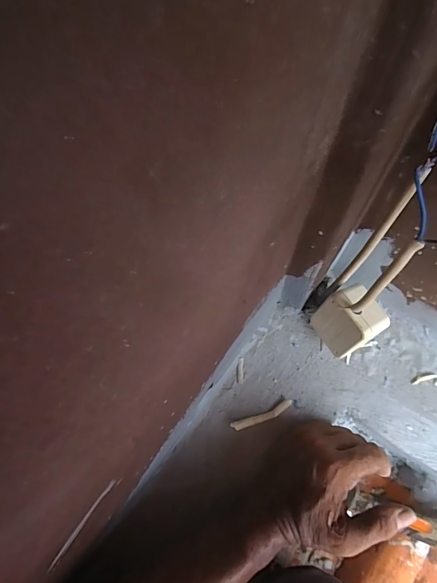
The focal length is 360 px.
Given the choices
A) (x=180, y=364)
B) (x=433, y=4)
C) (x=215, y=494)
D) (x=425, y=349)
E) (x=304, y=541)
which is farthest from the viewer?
(x=425, y=349)

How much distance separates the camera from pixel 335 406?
42.5cm

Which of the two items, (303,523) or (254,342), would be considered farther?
(254,342)

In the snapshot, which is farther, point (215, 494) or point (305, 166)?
point (215, 494)

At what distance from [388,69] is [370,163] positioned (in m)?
0.06

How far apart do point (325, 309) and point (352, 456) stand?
14.5 centimetres

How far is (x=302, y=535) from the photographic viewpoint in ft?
1.10

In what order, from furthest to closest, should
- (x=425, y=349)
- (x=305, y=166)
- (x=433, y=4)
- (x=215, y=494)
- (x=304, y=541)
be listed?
(x=425, y=349)
(x=215, y=494)
(x=304, y=541)
(x=305, y=166)
(x=433, y=4)

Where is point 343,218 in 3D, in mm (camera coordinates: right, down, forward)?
(96, -56, 277)

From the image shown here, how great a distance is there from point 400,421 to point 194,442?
0.777ft

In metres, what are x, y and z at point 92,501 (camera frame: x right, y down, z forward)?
(-0.082, 0.137, 0.236)

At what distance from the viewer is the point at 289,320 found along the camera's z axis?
0.44 metres

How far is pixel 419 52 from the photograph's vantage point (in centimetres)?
16.6

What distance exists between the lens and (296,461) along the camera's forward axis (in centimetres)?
36.4

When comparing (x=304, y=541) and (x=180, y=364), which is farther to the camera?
(x=304, y=541)

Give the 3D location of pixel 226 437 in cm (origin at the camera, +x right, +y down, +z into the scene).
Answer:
(0.9, 16.9, 41.8)

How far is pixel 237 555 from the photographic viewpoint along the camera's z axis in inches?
12.68

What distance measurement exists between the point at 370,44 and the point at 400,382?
36.5cm

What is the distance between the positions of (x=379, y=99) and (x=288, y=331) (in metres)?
0.29

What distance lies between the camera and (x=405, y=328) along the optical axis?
0.43 meters

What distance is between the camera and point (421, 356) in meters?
0.42

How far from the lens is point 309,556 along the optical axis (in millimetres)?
448
